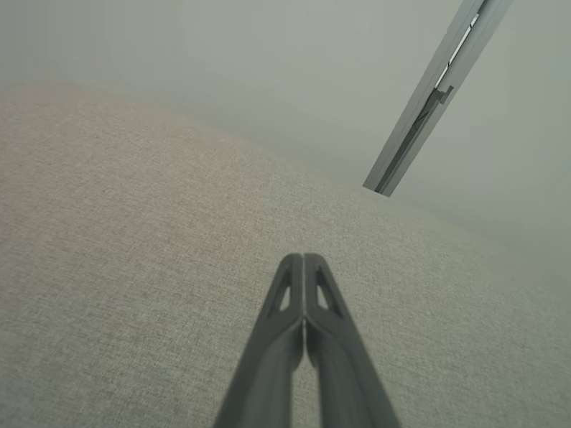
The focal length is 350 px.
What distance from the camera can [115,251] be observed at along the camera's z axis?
22.0 centimetres

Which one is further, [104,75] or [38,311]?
[104,75]

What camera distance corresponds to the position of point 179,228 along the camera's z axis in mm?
255

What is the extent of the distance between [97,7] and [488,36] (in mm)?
709

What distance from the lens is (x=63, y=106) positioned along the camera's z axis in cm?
36.5

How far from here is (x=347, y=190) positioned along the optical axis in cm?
43.1

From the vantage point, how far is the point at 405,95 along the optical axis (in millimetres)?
671

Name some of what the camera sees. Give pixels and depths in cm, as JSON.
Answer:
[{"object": "pale wall", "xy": [510, 128], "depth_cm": 66.7}]

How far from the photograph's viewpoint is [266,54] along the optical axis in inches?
26.63

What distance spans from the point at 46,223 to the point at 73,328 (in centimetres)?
8.1

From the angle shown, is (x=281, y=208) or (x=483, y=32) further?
(x=483, y=32)

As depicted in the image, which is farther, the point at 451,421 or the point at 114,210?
the point at 114,210

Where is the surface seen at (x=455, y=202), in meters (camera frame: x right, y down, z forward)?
(0.374, -0.024, 0.760)

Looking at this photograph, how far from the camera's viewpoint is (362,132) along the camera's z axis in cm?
71.7

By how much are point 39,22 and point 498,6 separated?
0.844 metres

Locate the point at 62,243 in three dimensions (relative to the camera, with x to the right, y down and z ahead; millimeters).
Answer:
(-132, 18, 214)

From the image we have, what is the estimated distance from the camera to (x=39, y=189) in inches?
9.67

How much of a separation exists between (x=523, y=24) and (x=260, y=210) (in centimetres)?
60.6
